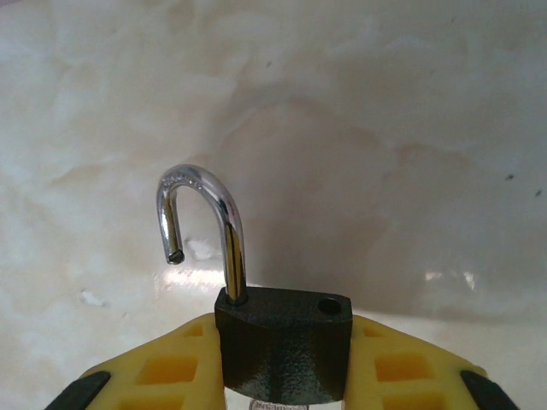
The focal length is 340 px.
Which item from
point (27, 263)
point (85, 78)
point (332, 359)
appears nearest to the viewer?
point (332, 359)

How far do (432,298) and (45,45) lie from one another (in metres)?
0.136

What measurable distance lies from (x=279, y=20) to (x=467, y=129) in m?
0.054

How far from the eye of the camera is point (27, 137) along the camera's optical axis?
10.8 cm

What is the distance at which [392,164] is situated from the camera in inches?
3.50

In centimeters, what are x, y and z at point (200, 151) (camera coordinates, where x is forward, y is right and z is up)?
(9.8, -2.1, 1.7)

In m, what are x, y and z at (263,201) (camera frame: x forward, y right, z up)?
(0.099, -0.003, 0.002)

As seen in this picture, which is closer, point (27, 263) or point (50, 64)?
point (50, 64)

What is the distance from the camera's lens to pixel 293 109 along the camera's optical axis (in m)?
0.090

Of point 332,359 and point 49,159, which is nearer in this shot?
point 332,359

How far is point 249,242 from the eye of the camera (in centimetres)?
10.4

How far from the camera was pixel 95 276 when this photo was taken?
121 millimetres

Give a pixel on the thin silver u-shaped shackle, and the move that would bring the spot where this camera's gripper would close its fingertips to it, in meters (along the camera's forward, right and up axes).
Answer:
[205, 222], offset (0.012, -0.022, 0.031)

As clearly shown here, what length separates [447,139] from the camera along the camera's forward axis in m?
0.084

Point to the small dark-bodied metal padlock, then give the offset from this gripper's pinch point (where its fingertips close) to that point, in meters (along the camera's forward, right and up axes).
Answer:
(286,342), offset (-0.018, 0.002, 0.005)

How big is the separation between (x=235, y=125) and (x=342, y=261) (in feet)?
0.165

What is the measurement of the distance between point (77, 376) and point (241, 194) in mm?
111

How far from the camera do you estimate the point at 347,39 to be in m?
0.082

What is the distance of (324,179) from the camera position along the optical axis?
0.307 feet
